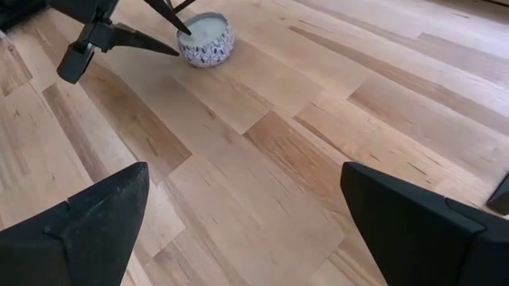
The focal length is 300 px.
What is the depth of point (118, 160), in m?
0.29
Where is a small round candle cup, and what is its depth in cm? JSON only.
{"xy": [206, 45], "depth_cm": 30.8}
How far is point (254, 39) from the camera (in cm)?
34.5
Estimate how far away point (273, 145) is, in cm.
26.0
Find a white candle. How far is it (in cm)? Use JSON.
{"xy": [208, 27], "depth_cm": 32.7}
